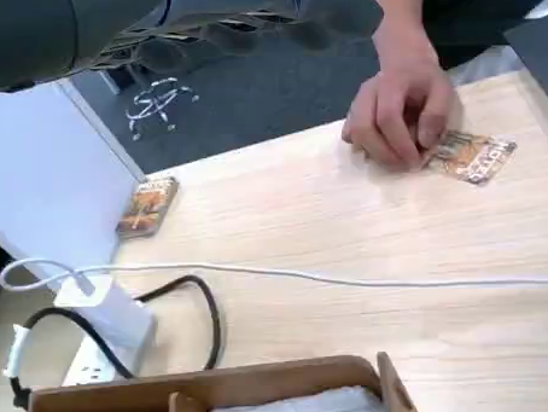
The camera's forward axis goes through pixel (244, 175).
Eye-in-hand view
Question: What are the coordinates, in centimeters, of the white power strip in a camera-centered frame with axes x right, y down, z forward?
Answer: (-12.4, 15.7, 41.9)

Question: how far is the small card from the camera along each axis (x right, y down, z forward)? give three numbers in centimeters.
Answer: (18.7, -1.4, 41.9)

